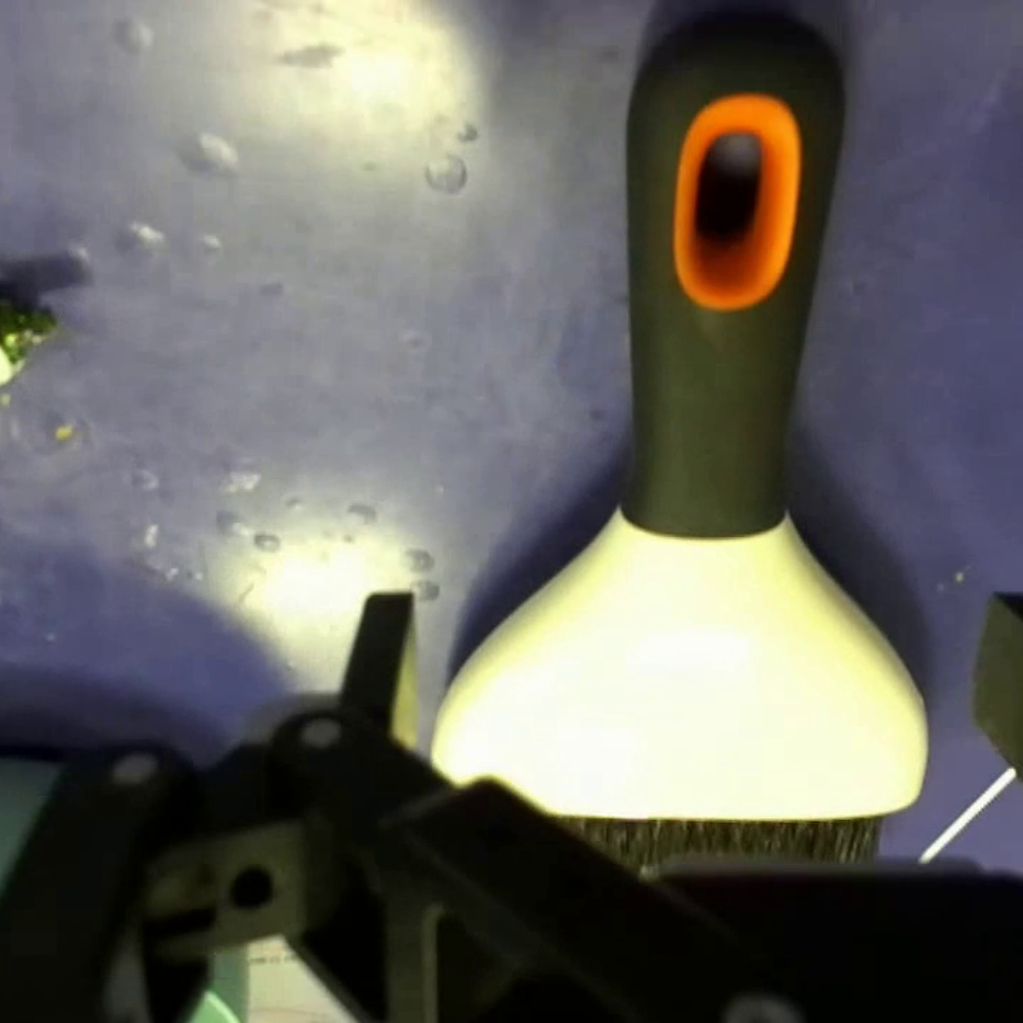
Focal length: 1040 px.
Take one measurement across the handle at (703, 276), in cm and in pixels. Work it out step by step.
Actual size ≈ 3.4 cm
Endpoints: (630, 275), (815, 278)
Size in pixels = sqrt((815 - 630)^2 + (278 - 275)^2) = 185 px
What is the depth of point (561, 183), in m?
0.21
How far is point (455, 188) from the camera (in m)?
0.21
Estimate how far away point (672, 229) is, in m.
0.19
